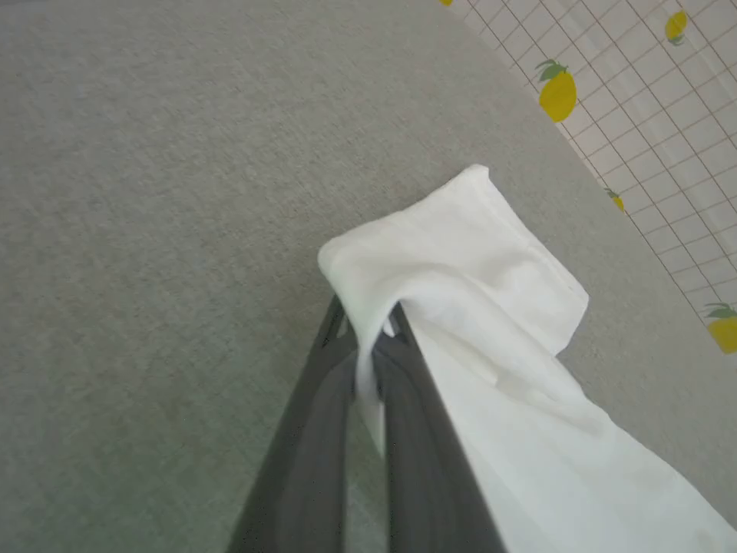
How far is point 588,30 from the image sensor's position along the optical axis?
0.66 m

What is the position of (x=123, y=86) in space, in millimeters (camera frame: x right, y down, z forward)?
(-112, -87, 161)

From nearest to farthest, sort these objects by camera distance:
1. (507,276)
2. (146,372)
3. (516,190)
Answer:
(146,372)
(507,276)
(516,190)

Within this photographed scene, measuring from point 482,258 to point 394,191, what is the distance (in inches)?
2.41

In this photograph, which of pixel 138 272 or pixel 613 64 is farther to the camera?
pixel 613 64

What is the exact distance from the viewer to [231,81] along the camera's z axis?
0.19 metres

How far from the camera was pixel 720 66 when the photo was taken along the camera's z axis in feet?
1.89

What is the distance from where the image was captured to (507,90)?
346 millimetres

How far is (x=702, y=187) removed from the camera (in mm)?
664

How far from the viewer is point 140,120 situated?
0.518 ft

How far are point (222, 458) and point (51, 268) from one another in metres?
0.09

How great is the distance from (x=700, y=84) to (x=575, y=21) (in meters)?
0.24

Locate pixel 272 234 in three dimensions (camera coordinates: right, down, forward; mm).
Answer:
(-42, -19, 161)

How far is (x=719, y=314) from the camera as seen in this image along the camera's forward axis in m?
0.73

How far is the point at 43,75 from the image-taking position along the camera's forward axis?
0.14m

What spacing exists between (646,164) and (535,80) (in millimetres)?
268

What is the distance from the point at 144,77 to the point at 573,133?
2.657 feet

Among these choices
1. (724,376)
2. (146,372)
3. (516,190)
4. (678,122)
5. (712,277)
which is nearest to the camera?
(146,372)

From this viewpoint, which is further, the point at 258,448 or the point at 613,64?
the point at 613,64

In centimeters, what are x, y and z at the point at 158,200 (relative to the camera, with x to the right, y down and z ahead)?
(-8.5, -3.1, 14.6)

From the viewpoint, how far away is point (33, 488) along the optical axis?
99mm

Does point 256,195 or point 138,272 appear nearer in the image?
point 138,272

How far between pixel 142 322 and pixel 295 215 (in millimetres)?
77
